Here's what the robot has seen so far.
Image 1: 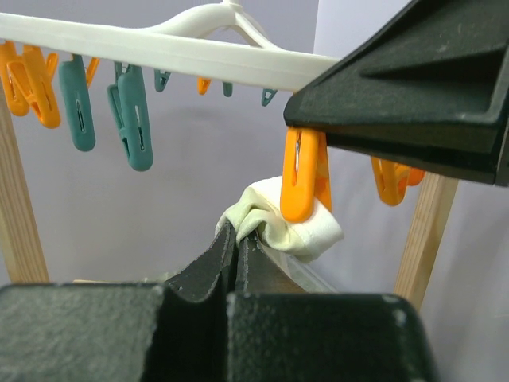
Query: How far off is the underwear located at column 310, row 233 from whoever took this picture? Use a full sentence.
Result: The underwear located at column 310, row 233 lies at roughly 12.7 centimeters from the camera.
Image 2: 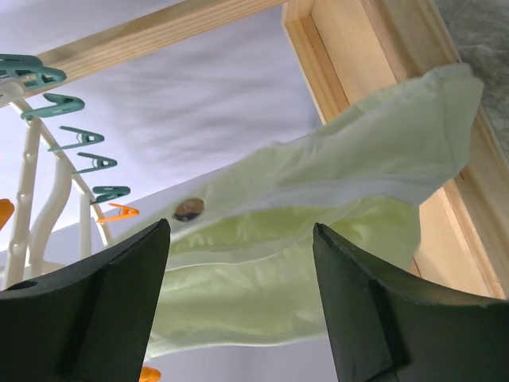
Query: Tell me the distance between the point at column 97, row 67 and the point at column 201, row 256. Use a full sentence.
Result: The distance from the point at column 97, row 67 to the point at column 201, row 256 is 34.0 centimeters.
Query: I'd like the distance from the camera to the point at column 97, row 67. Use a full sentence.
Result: The estimated depth of the point at column 97, row 67 from the camera is 39.3 centimeters.
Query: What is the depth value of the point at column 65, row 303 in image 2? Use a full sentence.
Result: The point at column 65, row 303 in image 2 sits 6.9 centimeters from the camera.
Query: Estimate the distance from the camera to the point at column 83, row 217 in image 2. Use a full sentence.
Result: The estimated depth of the point at column 83, row 217 in image 2 from the camera is 50.0 centimeters.
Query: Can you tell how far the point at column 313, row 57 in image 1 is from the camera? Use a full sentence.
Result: The point at column 313, row 57 in image 1 appears at a camera distance of 13.8 centimeters.
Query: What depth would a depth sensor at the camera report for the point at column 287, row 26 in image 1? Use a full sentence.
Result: The estimated depth of the point at column 287, row 26 in image 1 from the camera is 64.2 centimeters.
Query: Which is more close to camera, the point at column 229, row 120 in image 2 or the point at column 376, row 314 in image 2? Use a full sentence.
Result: Looking at the point at column 229, row 120 in image 2 and the point at column 376, row 314 in image 2, the camera sits closer to the point at column 376, row 314 in image 2.
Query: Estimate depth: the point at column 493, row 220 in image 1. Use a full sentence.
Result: In camera coordinates, the point at column 493, row 220 in image 1 has a depth of 42.1 centimeters.
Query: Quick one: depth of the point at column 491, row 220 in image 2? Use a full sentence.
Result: From where the picture was taken, the point at column 491, row 220 in image 2 is about 25.0 centimeters away.
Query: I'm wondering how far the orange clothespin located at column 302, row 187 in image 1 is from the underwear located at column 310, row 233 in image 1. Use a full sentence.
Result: A string stretched from the underwear located at column 310, row 233 in image 1 to the orange clothespin located at column 302, row 187 in image 1 would measure 1.9 centimeters.
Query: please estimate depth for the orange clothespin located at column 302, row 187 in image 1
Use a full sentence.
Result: The camera's distance to the orange clothespin located at column 302, row 187 in image 1 comes out to 12.7 centimeters.
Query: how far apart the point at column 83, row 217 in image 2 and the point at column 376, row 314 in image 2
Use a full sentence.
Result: Measured point to point, the point at column 83, row 217 in image 2 and the point at column 376, row 314 in image 2 are 52.3 centimeters apart.
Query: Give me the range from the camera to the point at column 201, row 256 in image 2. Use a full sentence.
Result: The point at column 201, row 256 in image 2 is at a depth of 17.3 centimeters.
